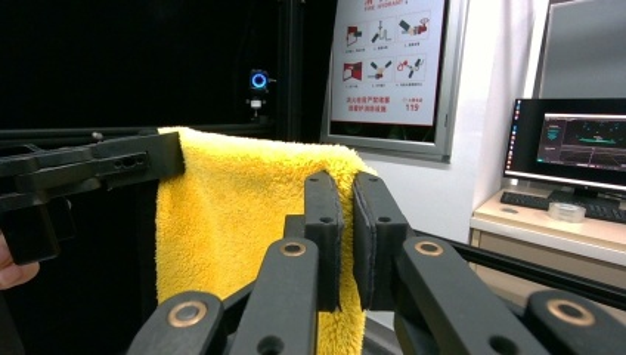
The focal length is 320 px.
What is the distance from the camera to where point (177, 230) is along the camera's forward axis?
0.623ft

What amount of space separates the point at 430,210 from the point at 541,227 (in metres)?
0.373

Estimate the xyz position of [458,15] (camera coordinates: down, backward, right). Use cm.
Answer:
(-57.2, -112.8, 51.7)

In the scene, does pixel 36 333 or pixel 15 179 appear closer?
pixel 15 179

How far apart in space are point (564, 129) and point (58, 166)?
1665mm

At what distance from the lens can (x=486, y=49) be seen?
1.098m

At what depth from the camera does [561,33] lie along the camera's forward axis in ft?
4.768

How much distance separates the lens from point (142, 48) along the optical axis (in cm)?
101.6

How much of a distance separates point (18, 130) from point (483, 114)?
1.391 meters

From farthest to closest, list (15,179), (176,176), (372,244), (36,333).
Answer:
(36,333), (176,176), (15,179), (372,244)

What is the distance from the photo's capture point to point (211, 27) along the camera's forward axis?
1.178m

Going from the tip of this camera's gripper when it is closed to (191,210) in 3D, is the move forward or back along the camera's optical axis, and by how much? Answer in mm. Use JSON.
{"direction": "forward", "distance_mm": 75}

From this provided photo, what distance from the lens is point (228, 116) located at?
1306mm

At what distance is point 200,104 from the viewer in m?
1.205

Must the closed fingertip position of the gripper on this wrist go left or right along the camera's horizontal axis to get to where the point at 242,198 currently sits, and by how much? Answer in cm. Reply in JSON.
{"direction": "left", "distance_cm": 4.4}

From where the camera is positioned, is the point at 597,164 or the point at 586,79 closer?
the point at 597,164

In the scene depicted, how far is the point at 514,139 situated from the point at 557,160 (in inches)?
7.24

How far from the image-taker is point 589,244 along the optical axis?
3.206 ft

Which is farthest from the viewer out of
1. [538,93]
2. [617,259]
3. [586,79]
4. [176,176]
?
[538,93]

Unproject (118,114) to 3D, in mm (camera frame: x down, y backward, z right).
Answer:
(-197, -1004, -609)

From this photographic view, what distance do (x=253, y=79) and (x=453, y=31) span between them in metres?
0.783

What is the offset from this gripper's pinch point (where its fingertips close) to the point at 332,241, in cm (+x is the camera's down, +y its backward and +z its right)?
(0.8, 3.8, -0.4)

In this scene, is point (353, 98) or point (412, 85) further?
point (353, 98)

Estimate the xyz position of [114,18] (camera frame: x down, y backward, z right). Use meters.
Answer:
(-0.471, -0.944, -0.587)

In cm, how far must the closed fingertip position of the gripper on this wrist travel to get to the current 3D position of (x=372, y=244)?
3.8

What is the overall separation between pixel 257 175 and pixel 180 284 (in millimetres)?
99

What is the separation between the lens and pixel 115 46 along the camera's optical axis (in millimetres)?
960
